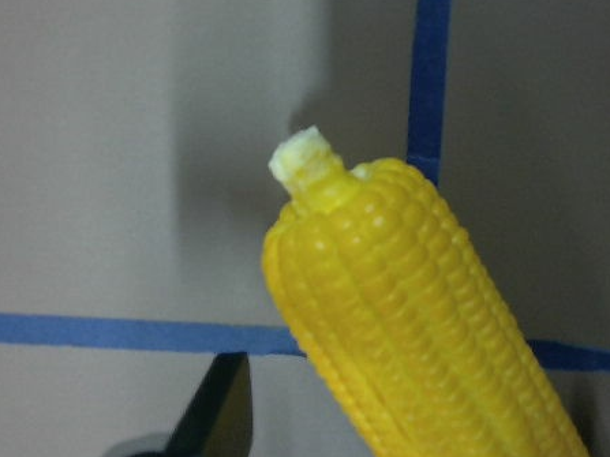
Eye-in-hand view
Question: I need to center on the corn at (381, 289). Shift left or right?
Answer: Left, no doubt.

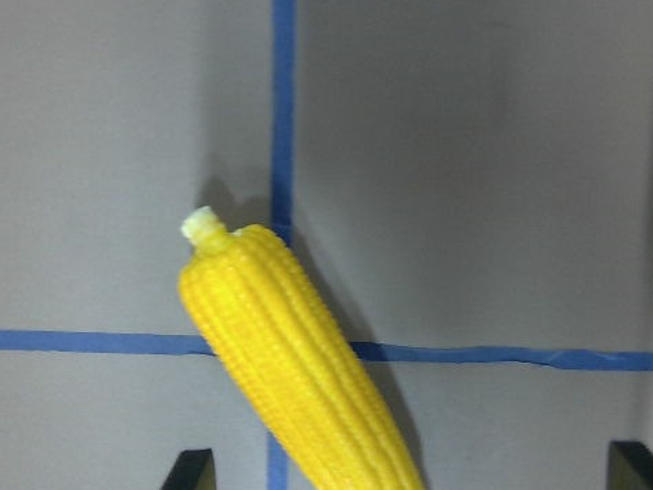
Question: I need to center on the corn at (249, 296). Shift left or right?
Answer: Left, no doubt.

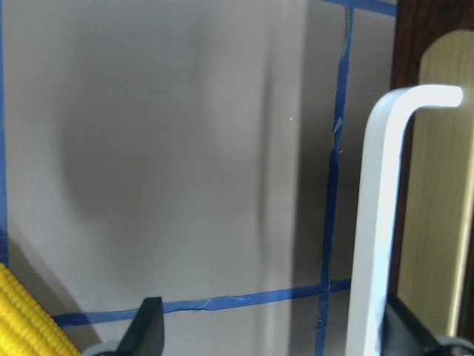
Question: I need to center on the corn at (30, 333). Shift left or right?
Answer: Left, no doubt.

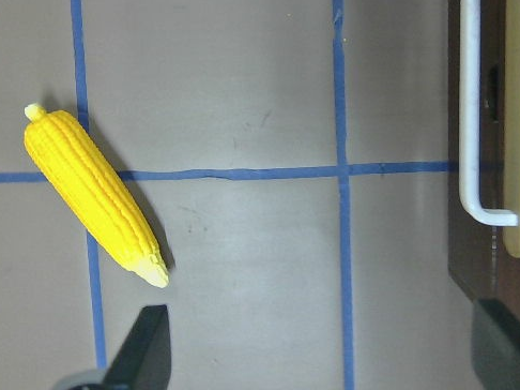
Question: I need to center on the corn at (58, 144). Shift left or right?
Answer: Left, no doubt.

